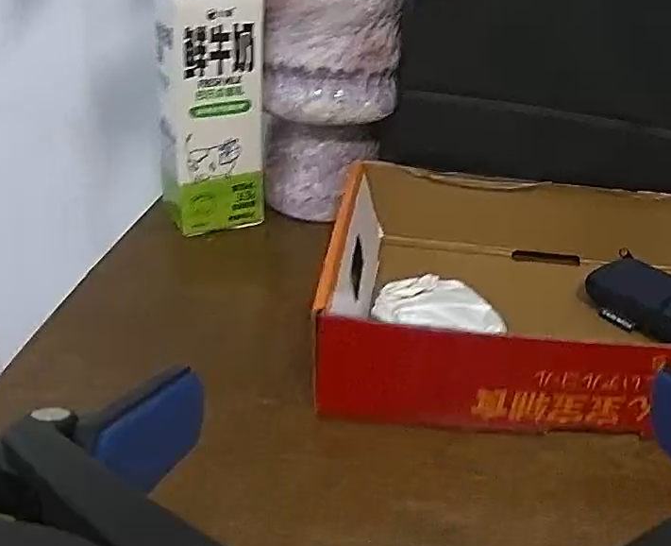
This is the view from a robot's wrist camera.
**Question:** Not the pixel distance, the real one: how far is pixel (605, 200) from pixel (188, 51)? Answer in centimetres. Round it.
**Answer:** 35 cm

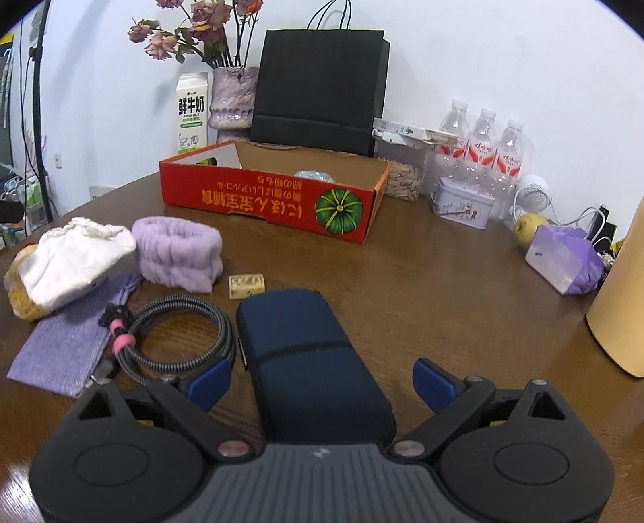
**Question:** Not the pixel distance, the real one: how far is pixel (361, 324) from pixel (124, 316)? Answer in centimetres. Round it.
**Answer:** 19 cm

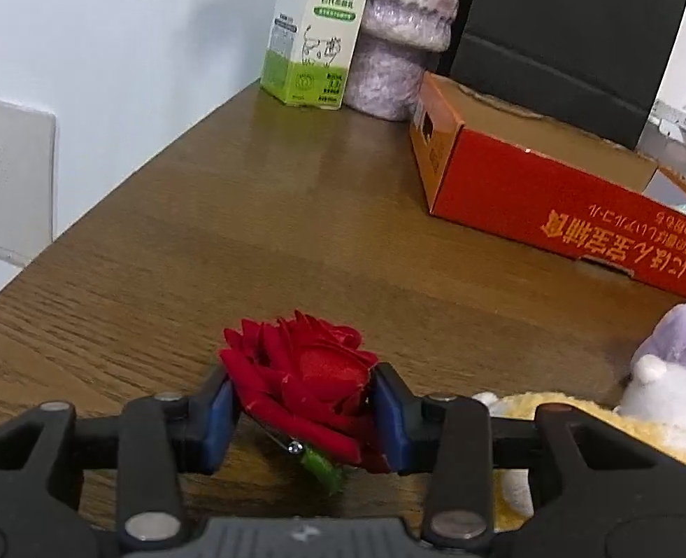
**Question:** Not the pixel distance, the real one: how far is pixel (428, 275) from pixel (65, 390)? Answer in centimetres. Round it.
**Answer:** 21 cm

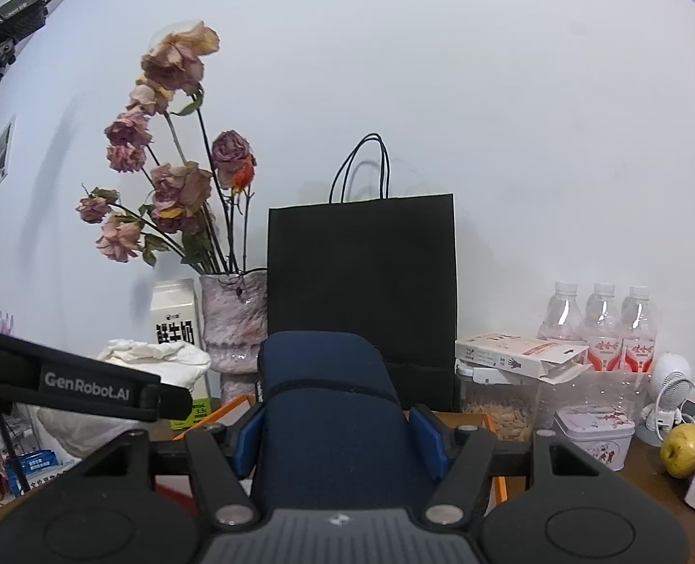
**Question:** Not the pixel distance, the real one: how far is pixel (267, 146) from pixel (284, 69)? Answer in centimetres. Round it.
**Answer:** 16 cm

